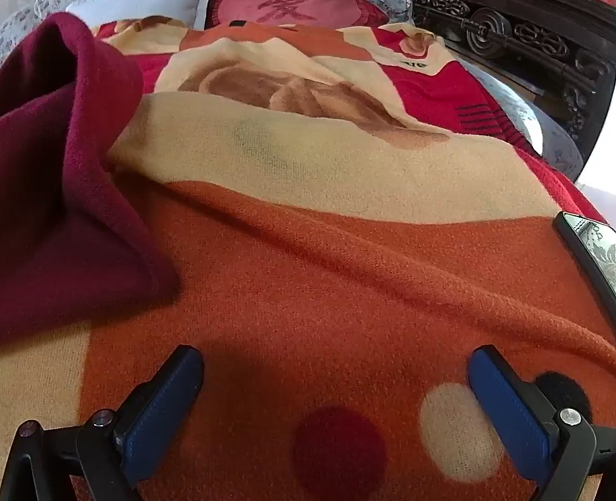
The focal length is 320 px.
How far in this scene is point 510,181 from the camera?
0.538ft

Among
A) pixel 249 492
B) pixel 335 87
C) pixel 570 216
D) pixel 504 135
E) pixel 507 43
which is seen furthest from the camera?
pixel 507 43

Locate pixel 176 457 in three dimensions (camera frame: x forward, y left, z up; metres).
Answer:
(0.074, 0.041, -0.061)

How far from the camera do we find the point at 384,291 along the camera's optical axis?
0.113 meters

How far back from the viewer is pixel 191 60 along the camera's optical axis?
258mm

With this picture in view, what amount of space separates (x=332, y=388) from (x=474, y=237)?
9.7cm

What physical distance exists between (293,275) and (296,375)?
0.037 meters

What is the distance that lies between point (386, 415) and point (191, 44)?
439 millimetres

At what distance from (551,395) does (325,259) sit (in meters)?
0.102

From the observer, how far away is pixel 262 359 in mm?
97

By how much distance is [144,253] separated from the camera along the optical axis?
100 mm

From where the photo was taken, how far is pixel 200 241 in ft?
0.391

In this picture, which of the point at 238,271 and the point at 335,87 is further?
the point at 335,87

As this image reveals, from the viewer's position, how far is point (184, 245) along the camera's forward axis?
0.386ft

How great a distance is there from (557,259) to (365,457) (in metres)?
0.135

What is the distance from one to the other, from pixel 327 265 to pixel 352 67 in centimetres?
28.3

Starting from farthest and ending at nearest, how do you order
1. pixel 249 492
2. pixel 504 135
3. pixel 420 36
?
1. pixel 420 36
2. pixel 504 135
3. pixel 249 492

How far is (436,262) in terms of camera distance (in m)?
0.124

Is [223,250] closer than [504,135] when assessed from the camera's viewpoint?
Yes

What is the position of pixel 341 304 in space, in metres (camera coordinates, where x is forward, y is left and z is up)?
(0.110, -0.012, -0.019)

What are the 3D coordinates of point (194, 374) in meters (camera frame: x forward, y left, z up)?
(0.089, 0.036, -0.038)

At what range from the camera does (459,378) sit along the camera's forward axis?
9.3cm

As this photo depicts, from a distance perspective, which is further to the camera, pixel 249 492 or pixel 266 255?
pixel 266 255
